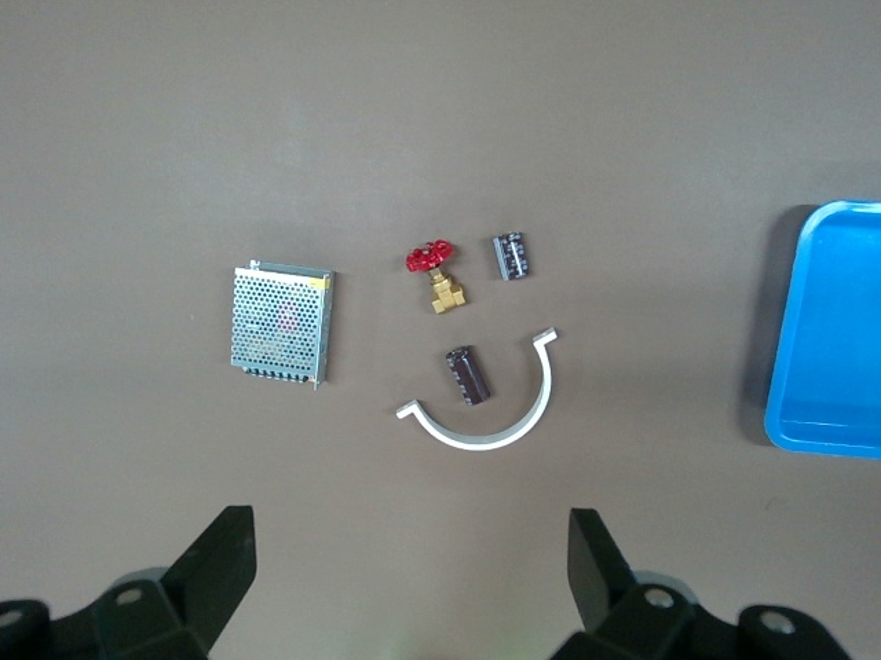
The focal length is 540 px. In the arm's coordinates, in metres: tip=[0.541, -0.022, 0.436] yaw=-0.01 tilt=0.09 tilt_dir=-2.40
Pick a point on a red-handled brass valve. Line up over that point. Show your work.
Red-handled brass valve: pixel (448, 294)
Spot straight below the gripper: (463, 331)
Gap right in the picture ≈ -0.014 m
Gap up in the picture ≈ 0.042 m
Picture right, in the arm's axes = (cos(yaw), sin(yaw)) = (cos(-0.01), sin(-0.01)) = (1.000, -0.010)
Picture up, in the arm's axes = (-sin(yaw), cos(yaw)) = (0.010, 1.000)
Move = gap right × picture right + gap up × picture up = -0.014 × (1.000, -0.010) + 0.042 × (0.010, 1.000) = (-0.014, 0.042) m
Goal = tip + move = (0.541, -0.022) + (-0.014, 0.042) = (0.527, 0.020) m
Length of the move = √((-0.014)² + 0.042²) = 0.044 m
Lined up already (within 0.02 m)? 0.044 ≥ 0.02, so no
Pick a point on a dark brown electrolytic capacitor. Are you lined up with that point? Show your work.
Dark brown electrolytic capacitor: pixel (460, 358)
Spot straight below the gripper: (463, 331)
Gap right in the picture ≈ -0.003 m
Gap up in the picture ≈ -0.028 m
Picture right, in the arm's axes = (cos(yaw), sin(yaw)) = (cos(-0.01), sin(-0.01)) = (1.000, -0.010)
Picture up, in the arm's axes = (-sin(yaw), cos(yaw)) = (0.010, 1.000)
Move = gap right × picture right + gap up × picture up = -0.003 × (1.000, -0.010) + (-0.028) × (0.010, 1.000) = (-0.003, -0.028) m
Goal = tip + move = (0.541, -0.022) + (-0.003, -0.028) = (0.538, -0.050) m
Length of the move = √((-0.003)² + (-0.028)²) = 0.028 m
Lined up (within 0.02 m)? 0.028 ≥ 0.02, so no
